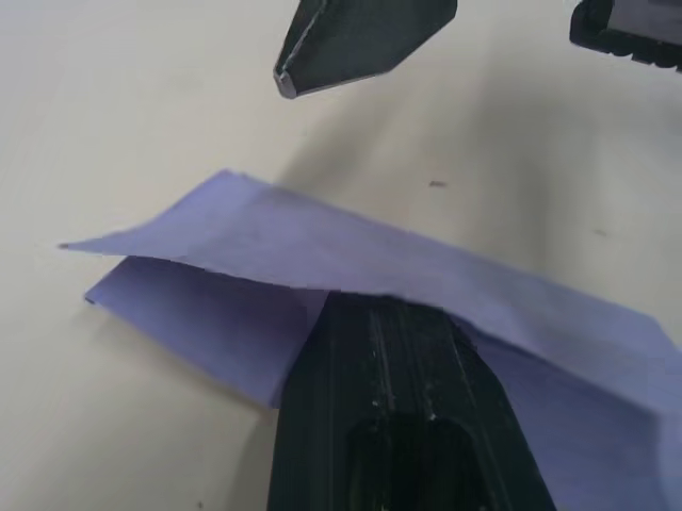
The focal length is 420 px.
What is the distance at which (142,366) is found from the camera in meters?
0.085

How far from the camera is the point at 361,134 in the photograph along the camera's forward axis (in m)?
0.148

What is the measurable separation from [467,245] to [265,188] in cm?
6.1

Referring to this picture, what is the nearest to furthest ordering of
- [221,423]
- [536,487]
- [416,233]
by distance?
[536,487], [221,423], [416,233]

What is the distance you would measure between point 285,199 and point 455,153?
0.067m

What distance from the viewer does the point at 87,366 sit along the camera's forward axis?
8.5 centimetres

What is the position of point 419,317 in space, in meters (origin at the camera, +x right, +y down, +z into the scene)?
(0.013, 0.011, 0.070)

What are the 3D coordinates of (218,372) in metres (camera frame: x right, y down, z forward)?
(-0.024, 0.023, 0.081)

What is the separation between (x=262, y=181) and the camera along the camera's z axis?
0.125 m

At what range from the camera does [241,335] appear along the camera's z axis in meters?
0.084

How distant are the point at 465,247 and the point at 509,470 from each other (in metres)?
0.077

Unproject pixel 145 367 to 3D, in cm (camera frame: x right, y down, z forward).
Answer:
(-4.0, 2.3, 8.5)

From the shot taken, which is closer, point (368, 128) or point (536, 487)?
point (536, 487)

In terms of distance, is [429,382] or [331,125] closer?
[429,382]

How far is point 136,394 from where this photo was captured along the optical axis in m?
0.082

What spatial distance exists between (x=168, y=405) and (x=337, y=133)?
0.336 ft

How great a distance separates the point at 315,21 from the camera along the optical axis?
79 mm

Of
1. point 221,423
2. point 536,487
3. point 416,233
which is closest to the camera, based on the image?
point 536,487

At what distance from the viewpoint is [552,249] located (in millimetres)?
124

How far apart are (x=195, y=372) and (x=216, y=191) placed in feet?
0.180

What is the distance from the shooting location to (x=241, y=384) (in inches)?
3.16

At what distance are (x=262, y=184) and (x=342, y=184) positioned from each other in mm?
26

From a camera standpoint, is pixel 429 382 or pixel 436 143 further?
pixel 436 143
